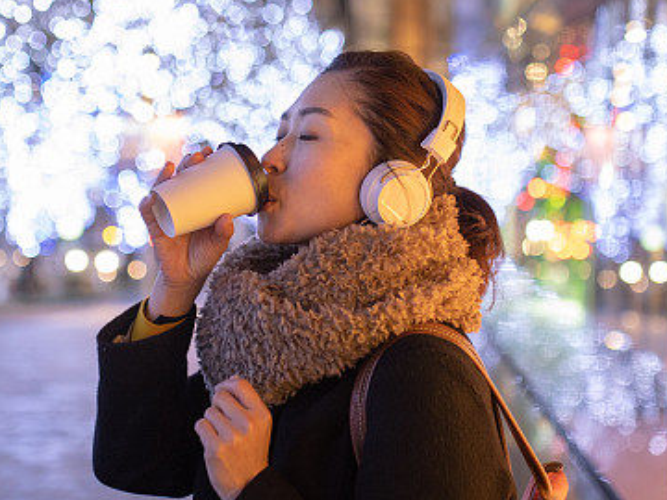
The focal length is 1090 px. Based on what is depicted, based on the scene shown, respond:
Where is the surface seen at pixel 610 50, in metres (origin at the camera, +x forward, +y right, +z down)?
(7.79, 2.00, -1.44)

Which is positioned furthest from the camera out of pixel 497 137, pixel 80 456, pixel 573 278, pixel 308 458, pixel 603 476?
pixel 497 137

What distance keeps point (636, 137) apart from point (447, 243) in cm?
591

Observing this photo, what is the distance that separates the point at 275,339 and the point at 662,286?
22.0 feet

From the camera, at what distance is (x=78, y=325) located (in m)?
16.1

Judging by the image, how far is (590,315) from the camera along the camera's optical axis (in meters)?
9.97

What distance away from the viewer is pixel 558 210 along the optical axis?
9701mm

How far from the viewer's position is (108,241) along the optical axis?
28.4 metres

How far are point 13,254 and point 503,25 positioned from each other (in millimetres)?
16518

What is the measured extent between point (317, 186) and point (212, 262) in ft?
0.88

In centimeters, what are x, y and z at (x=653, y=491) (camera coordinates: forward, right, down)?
(517, 150, 114)

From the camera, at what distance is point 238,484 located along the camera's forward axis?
155cm

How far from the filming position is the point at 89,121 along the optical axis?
2334 cm

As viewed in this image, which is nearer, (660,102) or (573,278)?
(660,102)

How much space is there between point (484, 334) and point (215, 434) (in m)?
11.4

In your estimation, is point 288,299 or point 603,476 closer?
point 288,299

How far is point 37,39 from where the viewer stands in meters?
19.0

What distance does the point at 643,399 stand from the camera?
777 centimetres

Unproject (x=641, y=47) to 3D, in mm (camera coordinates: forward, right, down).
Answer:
(7157, 2043, -1344)

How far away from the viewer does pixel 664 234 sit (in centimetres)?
636

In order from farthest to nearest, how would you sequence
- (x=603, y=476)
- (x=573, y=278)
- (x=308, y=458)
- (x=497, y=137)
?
(x=497, y=137), (x=573, y=278), (x=603, y=476), (x=308, y=458)

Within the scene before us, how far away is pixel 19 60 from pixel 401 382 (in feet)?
59.6

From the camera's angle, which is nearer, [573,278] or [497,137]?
[573,278]
